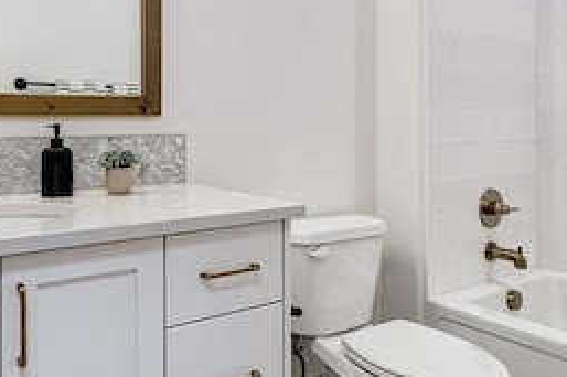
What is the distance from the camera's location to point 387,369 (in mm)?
1722

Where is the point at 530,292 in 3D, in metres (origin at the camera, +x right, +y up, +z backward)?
(0.99, -0.40, -2.56)

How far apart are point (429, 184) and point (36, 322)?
1575 millimetres

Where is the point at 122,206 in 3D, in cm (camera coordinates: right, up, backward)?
(-37, -3, -138)

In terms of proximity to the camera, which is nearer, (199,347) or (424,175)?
(199,347)

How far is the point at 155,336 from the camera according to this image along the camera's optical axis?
1.21 metres

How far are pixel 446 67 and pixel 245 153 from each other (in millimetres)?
885

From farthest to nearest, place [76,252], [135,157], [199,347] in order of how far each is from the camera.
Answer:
[135,157]
[199,347]
[76,252]

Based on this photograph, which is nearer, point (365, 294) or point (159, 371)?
point (159, 371)

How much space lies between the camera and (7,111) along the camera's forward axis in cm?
148

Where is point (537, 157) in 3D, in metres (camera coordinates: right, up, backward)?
(1.11, 0.15, -2.73)

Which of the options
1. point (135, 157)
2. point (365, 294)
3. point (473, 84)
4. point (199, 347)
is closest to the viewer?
point (199, 347)

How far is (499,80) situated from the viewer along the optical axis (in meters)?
2.53

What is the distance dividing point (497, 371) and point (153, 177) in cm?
108

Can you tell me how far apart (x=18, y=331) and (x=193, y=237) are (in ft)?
1.21

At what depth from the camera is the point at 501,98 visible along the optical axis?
8.34ft

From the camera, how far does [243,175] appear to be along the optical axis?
199 cm

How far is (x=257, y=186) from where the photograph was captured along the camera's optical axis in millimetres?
2025

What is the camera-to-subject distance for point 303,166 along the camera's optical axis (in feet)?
7.05

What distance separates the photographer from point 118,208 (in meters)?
1.34

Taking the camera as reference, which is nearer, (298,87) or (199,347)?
(199,347)

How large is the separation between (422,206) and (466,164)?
0.30 m

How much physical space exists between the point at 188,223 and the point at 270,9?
1.04 metres
